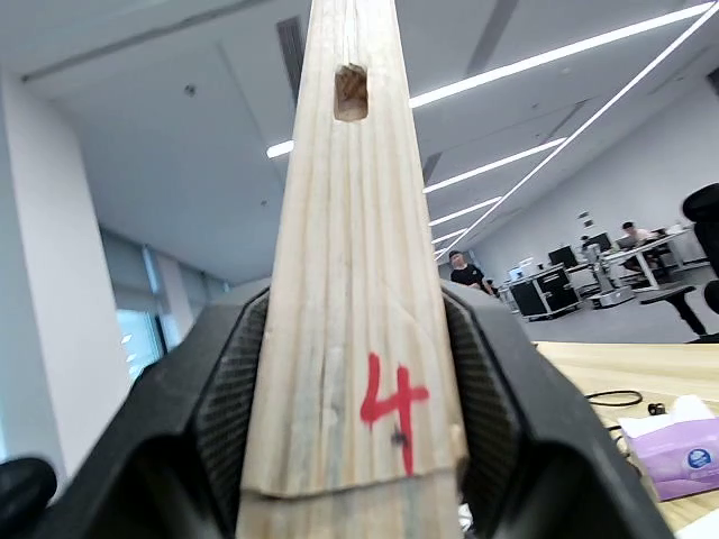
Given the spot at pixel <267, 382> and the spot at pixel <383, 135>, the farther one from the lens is the spot at pixel <383, 135>.
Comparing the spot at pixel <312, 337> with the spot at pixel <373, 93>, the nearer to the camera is the spot at pixel <312, 337>.
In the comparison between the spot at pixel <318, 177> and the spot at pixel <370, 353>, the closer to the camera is the spot at pixel <370, 353>.
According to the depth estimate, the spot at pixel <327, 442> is 6.1 centimetres from the camera.
